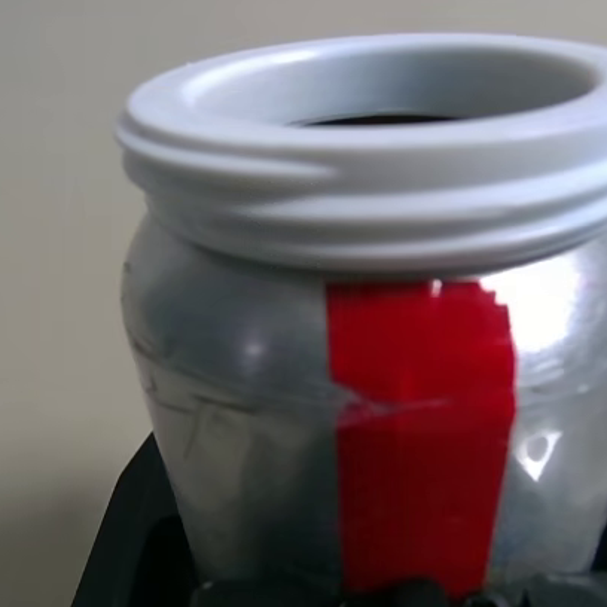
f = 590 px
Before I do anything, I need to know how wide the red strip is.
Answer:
1.7 centimeters.
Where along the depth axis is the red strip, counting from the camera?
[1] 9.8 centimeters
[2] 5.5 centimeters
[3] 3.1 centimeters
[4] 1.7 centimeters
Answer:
[2] 5.5 centimeters
